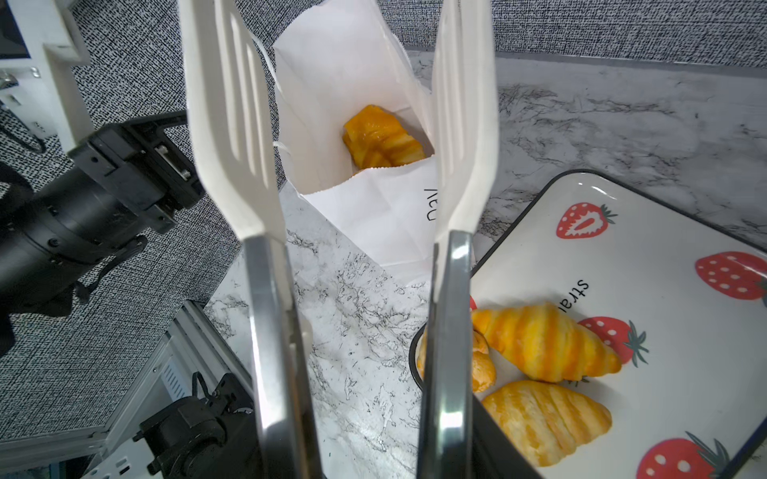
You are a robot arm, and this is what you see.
**When the gripper slides sideways to push the croissant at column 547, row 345, which side of the gripper leads, right or left, from the camera's view?**
right

**If someone accidentally deleted half the image and the croissant vanished, which half went, right or left?**
right

**If you counted objects on each side of the photo's vertical midline, which side's count, left or right, would leave out the tray at column 632, row 273?**
left

